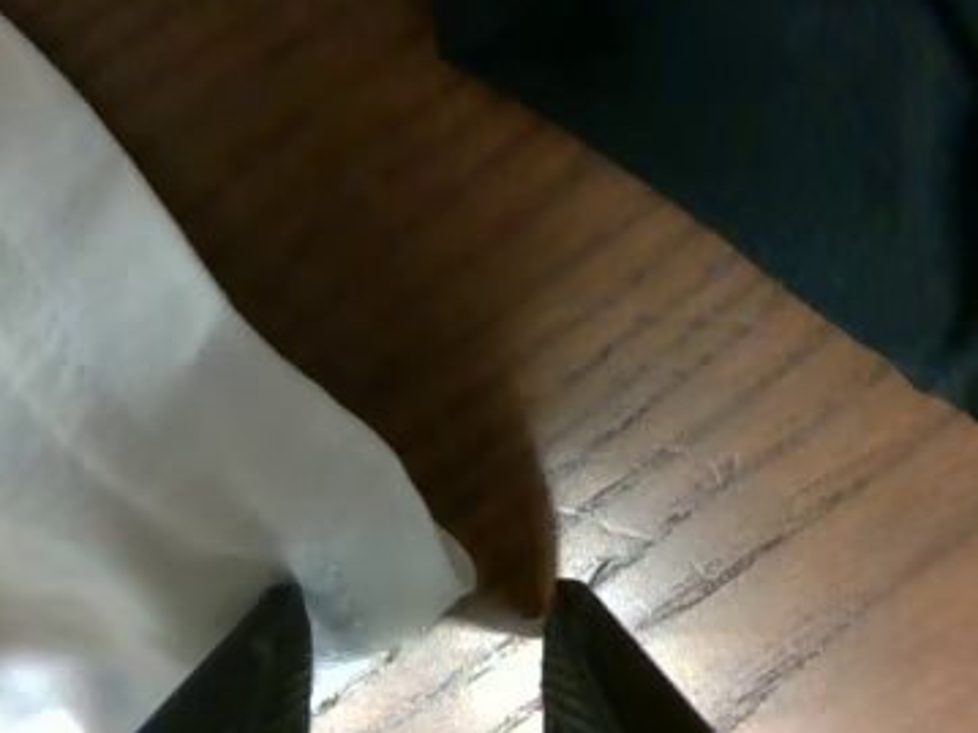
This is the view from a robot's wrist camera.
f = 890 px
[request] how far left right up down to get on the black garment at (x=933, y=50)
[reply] right 1.8 inches and up 2.4 inches
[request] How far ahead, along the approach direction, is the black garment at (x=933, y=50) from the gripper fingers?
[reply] about 0.5 inches
